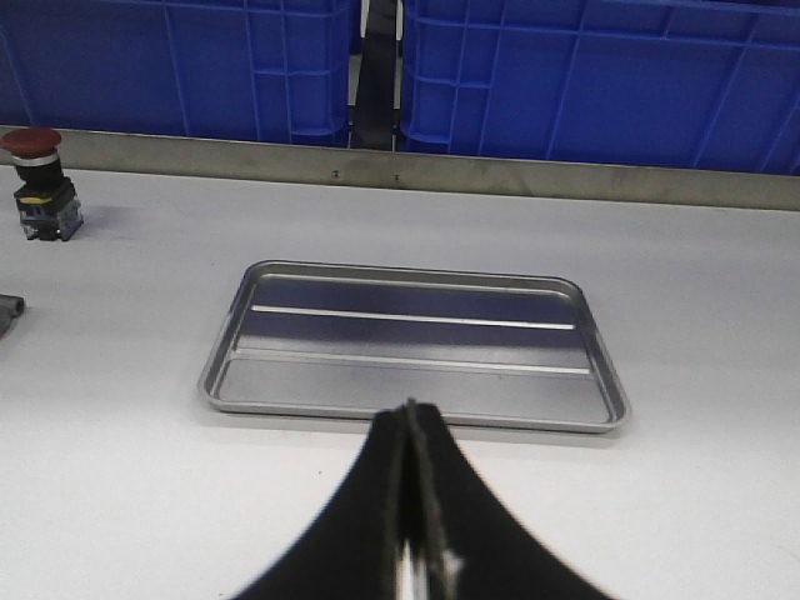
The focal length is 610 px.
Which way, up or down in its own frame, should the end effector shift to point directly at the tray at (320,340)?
Down
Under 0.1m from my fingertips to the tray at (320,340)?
No
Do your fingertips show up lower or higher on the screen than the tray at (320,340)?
Lower
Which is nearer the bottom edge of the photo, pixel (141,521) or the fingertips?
Pixel (141,521)
